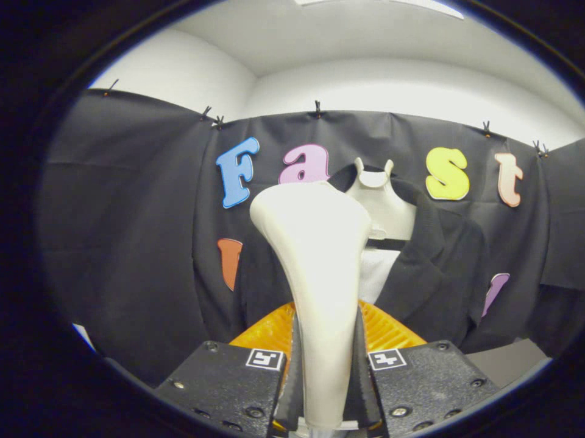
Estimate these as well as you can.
Q1. Distance from the white bust form at (383, 207) to the steamer at (316, 255)?
A1. Looks like 0.182 m.

Q2. Which of these is closer to the viewer: the dark jacket at (441, 268) or the white bust form at (383, 207)?
A2. The dark jacket is closer.

Q3. How much farther from the viewer is pixel (343, 178) than the steamer at (316, 255)?
A3. Roughly 0.158 m.

Q4. How far is the dark jacket at (441, 268) located from pixel (179, 199)?
A4. ~1.007 m

